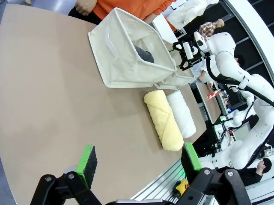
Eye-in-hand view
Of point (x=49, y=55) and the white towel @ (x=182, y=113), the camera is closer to point (x=49, y=55).
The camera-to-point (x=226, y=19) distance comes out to 369.9 cm.
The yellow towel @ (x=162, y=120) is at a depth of 52.3 cm.
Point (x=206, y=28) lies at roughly 254.5 cm from the camera.
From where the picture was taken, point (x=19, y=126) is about 22.6 cm away.
